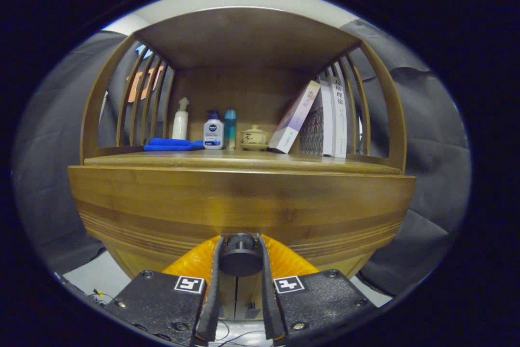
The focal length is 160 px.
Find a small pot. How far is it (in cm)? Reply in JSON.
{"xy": [253, 135], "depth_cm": 41.0}
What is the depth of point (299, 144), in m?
0.492
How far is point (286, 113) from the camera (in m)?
0.430
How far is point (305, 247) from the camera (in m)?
0.160
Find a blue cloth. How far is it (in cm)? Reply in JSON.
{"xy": [159, 143], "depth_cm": 34.3}
